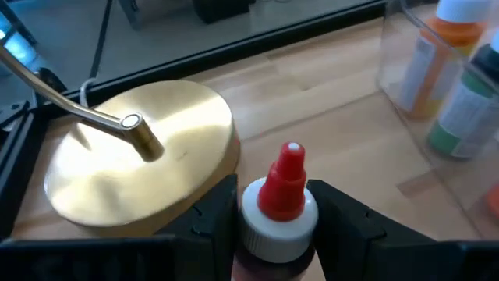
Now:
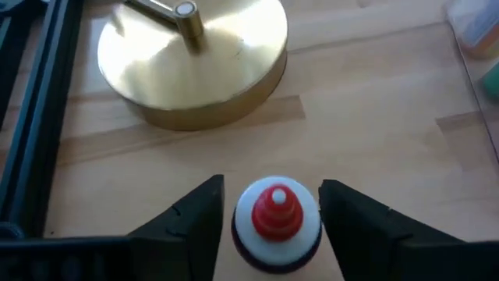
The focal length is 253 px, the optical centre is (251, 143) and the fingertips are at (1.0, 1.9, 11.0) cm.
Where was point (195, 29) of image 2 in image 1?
[144, 136]
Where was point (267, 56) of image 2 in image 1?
[217, 147]
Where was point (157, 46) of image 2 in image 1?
[113, 157]
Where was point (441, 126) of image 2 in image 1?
[403, 191]
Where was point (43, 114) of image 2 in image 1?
out of view
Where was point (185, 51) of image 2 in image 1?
[138, 158]
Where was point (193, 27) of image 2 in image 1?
[142, 135]
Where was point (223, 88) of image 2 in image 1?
[181, 185]
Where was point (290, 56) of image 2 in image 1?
[244, 144]
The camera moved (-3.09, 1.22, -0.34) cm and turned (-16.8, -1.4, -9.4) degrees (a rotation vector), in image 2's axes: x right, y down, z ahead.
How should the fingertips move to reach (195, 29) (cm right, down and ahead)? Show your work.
Match in image 1: (144, 136)
Lens distortion: small
With the camera's turn undone = (144, 136) rotated by (16.8, 1.4, 9.4) degrees = (154, 41)
Disparity in x = 154 - 195 = -41 px
Pixels from centre = 154 - 251 = -97 px
Depth = (focal length · move right - pixels from centre · move ahead) / disparity = (253 · (-3.09) - (-97) · (-0.34)) / (-41) = (-781.77 - 32.98) / (-41) = -814.75 / (-41) = 19.9 cm
Right of the camera = (x - centre x) · depth / focal length = (195 - 251) · 19.9 / 253 = -4.4 cm
Down from the camera = (y - centre y) · depth / focal length = (29 - 143) · 19.9 / 253 = -9.0 cm
Offset = (right, down, depth) - fingertips = (-4.4, -9.0, 19.9) - (1.0, 1.9, 11.0) = (-5.4, -10.9, 8.9) cm
Between the fingers? no
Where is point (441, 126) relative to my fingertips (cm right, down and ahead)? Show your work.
Match in image 1: (403, 191)
Lens distortion: small
With the camera's turn undone = (403, 191) rotated by (16.8, 1.4, 9.4) degrees = (404, 141)
Disparity in x = 404 - 441 = -37 px
Pixels from centre = 404 - 251 = 153 px
Depth = (focal length · move right - pixels from centre · move ahead) / disparity = (253 · (-3.09) - 153 · (-0.34)) / (-37) = (-781.77 - (-52.02)) / (-37) = -729.75 / (-37) = 19.7 cm
Right of the camera ≈ 15.0 cm
Down from the camera ≈ -1.3 cm
Offset = (right, down, depth) - fingertips = (15.0, -1.3, 19.7) - (1.0, 1.9, 11.0) = (14.0, -3.2, 8.7) cm
Between the fingers? no
